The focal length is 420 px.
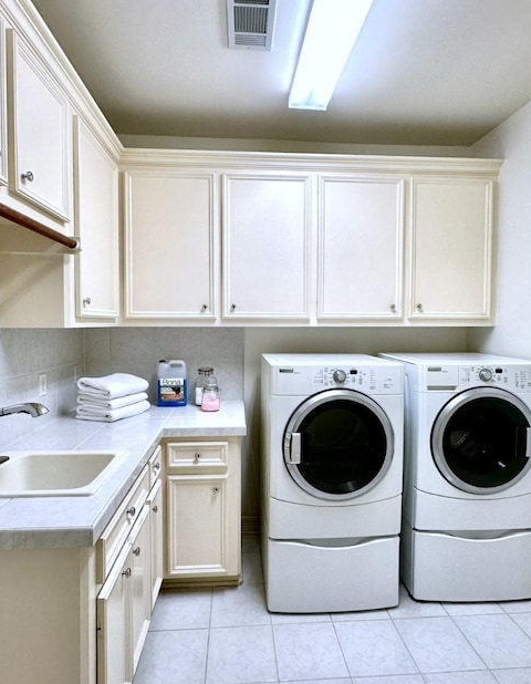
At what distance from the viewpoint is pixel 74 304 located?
1786mm

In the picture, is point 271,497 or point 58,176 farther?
point 271,497

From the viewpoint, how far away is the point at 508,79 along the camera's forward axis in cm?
209

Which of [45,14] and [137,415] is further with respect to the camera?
[137,415]

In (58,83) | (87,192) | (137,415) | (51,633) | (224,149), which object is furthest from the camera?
(224,149)

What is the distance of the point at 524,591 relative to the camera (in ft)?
7.03

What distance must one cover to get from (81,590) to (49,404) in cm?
129

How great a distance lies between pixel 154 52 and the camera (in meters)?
1.86

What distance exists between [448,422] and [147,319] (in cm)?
167

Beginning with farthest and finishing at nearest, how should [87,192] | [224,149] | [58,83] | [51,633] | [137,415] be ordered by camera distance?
1. [224,149]
2. [137,415]
3. [87,192]
4. [58,83]
5. [51,633]

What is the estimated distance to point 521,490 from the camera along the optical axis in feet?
6.94

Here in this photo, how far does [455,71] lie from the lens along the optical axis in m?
2.02

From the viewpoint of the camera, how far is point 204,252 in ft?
7.81

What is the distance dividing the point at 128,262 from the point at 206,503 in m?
1.35

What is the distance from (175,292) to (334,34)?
4.58 ft

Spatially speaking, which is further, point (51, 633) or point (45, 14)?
point (45, 14)

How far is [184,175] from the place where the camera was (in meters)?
2.36

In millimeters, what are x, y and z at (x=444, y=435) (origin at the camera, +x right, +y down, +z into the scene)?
(874, 460, 2074)

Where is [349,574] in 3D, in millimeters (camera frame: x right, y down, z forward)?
(408, 1139, 2051)

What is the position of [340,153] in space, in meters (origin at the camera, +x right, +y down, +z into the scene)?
(0.49, -1.24, 2.82)

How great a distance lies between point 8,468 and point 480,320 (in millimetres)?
2512

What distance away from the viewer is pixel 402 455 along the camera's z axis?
2.09 meters

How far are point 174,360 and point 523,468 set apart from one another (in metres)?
2.02
